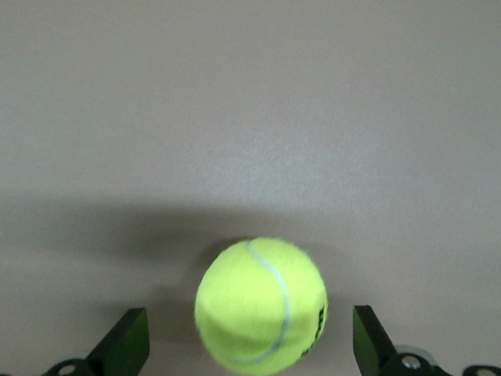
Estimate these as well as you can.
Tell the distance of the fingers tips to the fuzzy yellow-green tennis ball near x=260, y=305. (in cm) 1.2 cm
